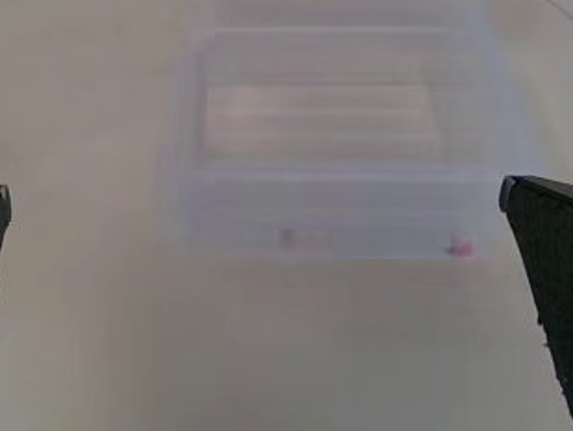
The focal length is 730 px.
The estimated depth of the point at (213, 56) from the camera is 29.4cm.
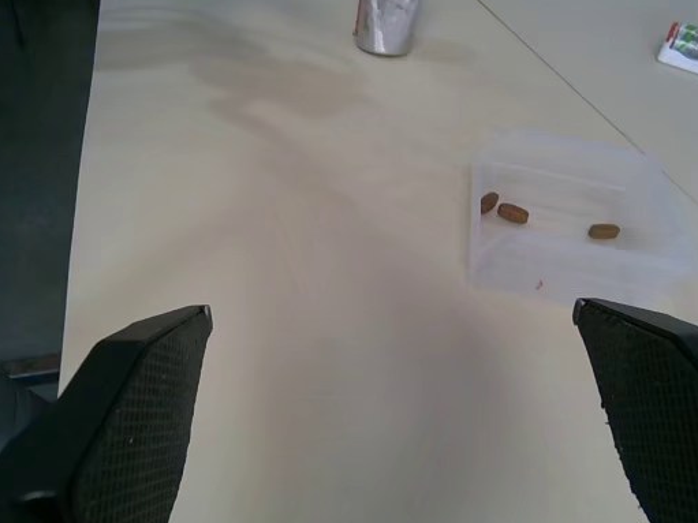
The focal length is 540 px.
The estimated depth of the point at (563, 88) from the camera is 47.6cm.
